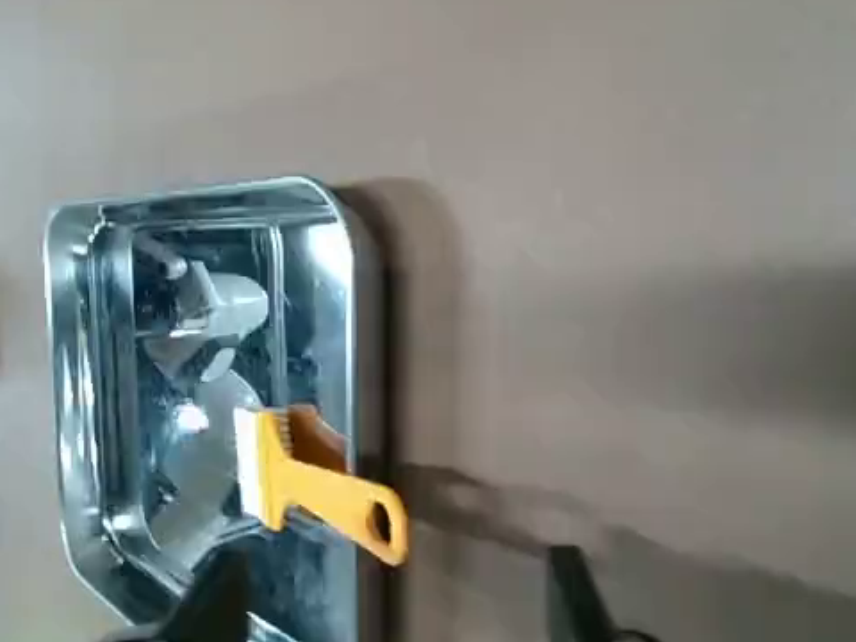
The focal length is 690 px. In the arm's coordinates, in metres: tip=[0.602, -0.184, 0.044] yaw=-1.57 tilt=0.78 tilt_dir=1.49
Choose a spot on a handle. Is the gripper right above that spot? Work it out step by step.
Handle: pixel (348, 502)
Where the gripper would land: (521, 515)
Error right in the picture ≈ -0.036 m
Error up in the picture ≈ 0.003 m
Picture right, in the arm's axes = (cos(yaw), sin(yaw)) = (cos(-1.57), sin(-1.57)) = (0.001, -1.000)
Picture up, in the arm's axes = (-sin(yaw), cos(yaw)) = (1.000, 0.001)
Move = error right * picture right + error up * picture up = -0.036 * (0.001, -1.000) + 0.003 * (1.000, 0.001) = (0.003, 0.036) m
New position = tip + move = (0.602, -0.184) + (0.003, 0.036) = (0.605, -0.148) m
Length of the move = sqrt(0.003^2 + 0.036^2) = 0.036 m
Lined up (within 0.02 m)? 0.036 >= 0.02, so no
